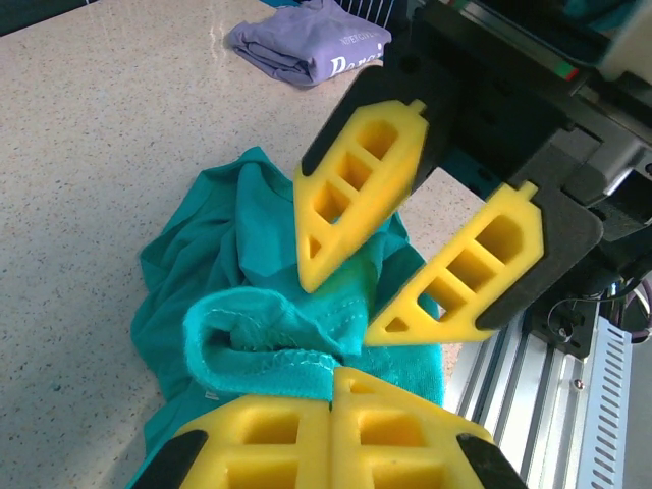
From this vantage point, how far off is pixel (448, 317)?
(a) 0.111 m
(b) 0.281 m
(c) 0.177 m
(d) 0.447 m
(a) 0.111 m
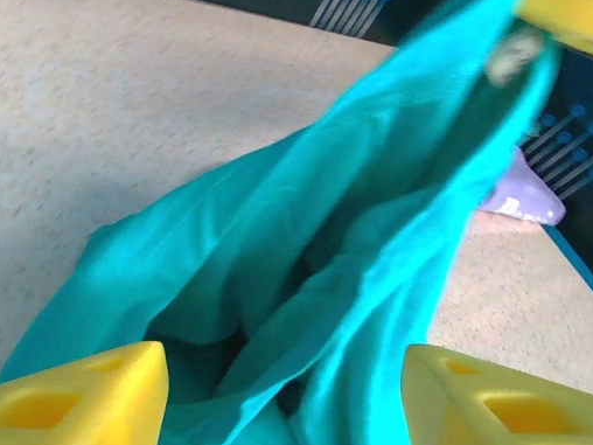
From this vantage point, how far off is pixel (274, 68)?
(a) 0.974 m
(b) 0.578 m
(b) 0.578 m
